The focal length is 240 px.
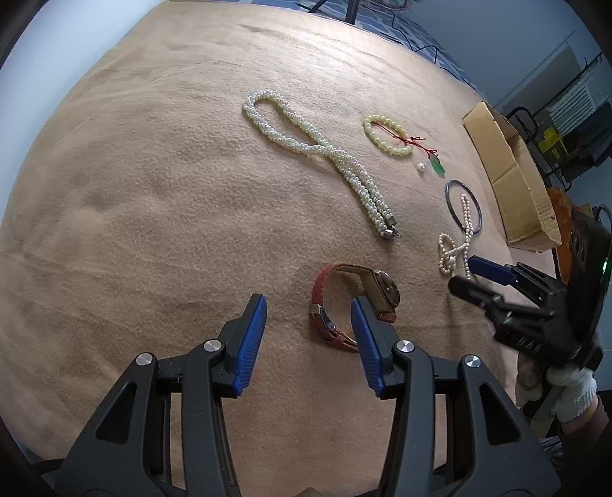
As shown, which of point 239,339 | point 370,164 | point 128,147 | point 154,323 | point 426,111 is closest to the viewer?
point 239,339

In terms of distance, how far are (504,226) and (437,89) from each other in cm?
30.3

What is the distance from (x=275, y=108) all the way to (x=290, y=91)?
37 mm

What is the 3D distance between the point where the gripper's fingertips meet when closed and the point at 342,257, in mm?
51

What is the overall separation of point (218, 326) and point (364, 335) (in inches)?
3.51

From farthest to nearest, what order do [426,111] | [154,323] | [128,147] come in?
1. [426,111]
2. [128,147]
3. [154,323]

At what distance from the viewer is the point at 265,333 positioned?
13.7 cm

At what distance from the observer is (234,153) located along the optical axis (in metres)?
0.17

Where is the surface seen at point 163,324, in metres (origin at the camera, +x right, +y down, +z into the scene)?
(-0.088, 0.051, 0.119)

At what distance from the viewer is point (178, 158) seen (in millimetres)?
154

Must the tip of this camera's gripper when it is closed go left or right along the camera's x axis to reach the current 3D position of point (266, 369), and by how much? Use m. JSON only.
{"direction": "left", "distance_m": 0.025}

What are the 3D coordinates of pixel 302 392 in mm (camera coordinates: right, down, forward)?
(-3, 97, 130)

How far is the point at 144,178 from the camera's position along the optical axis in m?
0.14

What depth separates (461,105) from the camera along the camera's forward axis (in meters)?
0.37

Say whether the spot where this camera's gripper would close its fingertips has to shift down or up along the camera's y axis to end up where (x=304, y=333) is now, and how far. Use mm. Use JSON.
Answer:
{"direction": "down", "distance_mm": 24}

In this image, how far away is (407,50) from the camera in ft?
1.29

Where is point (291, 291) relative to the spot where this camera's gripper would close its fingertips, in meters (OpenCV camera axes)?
(-0.010, -0.003, 0.019)

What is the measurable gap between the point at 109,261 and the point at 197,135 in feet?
0.39

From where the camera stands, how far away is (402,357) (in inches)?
2.68

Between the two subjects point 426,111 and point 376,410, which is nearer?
point 376,410

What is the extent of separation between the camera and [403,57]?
0.36 metres

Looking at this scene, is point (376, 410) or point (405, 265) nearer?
point (376, 410)

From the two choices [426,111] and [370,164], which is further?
[426,111]

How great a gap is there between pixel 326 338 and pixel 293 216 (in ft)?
0.28

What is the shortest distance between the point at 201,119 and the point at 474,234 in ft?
1.01

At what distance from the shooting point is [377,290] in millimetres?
153

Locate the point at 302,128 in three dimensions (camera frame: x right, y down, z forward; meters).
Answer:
(-0.004, -0.101, 0.194)
